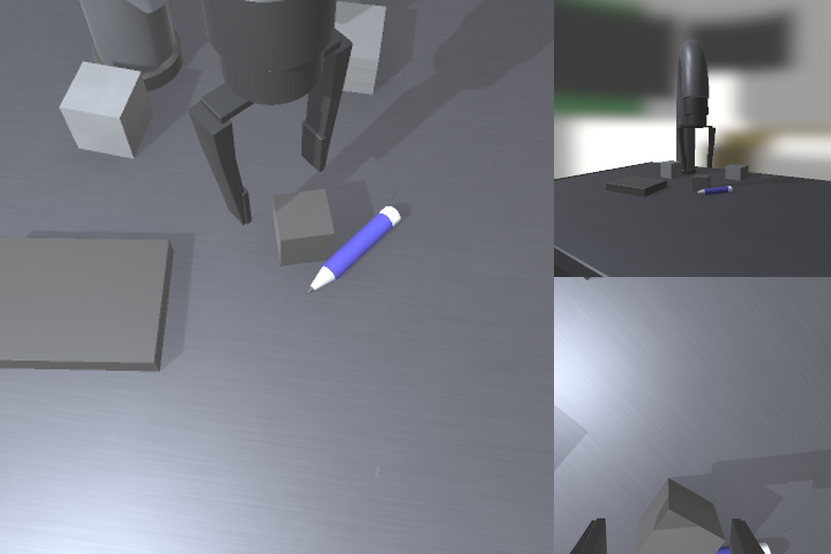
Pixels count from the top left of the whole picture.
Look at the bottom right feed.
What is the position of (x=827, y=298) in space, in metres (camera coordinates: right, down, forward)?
(0.094, -0.082, 0.186)

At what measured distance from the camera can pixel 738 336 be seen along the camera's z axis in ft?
0.607

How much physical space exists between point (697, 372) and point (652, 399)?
3.8 cm

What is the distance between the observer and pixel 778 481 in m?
0.213

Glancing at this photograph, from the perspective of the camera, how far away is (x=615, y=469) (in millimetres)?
197

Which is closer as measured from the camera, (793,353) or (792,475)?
(793,353)

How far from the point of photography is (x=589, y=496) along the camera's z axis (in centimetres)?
20.0

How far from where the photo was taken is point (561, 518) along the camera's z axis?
0.201 meters

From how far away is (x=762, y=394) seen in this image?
196 millimetres

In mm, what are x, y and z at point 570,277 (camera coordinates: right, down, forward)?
(-80, -90, 166)

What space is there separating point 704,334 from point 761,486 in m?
0.128

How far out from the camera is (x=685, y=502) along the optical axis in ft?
0.599

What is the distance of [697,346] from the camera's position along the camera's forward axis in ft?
0.602

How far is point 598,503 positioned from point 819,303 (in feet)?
0.726

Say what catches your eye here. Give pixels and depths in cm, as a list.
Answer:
- block (679,524): 16.3 cm

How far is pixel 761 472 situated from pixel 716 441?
1.80 inches

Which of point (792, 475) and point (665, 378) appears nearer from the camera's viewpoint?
point (665, 378)

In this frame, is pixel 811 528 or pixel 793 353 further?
pixel 811 528
